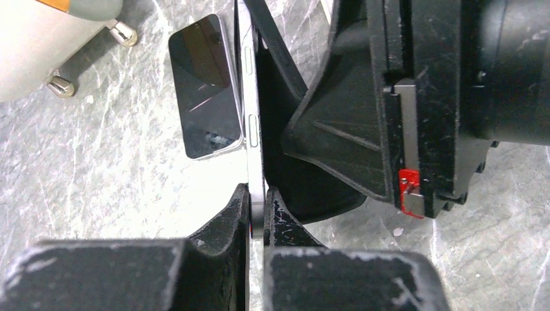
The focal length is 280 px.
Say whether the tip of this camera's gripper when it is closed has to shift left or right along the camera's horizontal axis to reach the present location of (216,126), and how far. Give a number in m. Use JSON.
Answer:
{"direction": "left", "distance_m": 0.052}

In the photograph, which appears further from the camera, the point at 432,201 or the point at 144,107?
the point at 144,107

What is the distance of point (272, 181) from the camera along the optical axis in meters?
0.173

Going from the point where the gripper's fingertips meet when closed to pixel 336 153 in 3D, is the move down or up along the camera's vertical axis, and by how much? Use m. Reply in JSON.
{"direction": "up", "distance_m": 0.019}

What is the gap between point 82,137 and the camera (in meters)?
0.371

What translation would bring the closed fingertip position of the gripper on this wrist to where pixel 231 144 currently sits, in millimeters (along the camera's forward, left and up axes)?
(126, 36, 30)

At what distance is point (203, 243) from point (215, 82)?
0.781ft

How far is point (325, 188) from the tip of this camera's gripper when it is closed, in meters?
0.044

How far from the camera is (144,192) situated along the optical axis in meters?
0.322

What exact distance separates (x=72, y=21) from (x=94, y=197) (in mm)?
205

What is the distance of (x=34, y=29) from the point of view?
0.249 metres

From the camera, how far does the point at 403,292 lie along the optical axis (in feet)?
0.102

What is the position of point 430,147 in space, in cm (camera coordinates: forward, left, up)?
(7.8, -4.4, 0.3)

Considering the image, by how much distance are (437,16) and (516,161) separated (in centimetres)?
19.2

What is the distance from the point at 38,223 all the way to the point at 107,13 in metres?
0.306

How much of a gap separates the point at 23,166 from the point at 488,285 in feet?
1.895

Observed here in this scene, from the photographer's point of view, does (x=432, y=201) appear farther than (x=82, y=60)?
No

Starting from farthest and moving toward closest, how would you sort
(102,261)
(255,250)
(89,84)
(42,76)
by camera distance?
(89,84) → (42,76) → (255,250) → (102,261)

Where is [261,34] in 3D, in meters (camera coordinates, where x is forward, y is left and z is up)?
(0.155, 0.007, 0.068)

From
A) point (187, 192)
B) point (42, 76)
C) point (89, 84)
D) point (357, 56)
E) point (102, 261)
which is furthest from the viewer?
point (89, 84)

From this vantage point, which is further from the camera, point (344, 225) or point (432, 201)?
point (344, 225)

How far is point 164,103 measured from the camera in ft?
1.052

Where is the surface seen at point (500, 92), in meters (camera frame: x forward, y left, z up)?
(0.068, -0.056, 0.016)

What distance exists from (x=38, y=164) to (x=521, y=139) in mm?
523

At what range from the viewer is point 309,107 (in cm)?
13.4

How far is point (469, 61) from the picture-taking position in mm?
67

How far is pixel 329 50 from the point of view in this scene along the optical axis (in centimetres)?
10.2
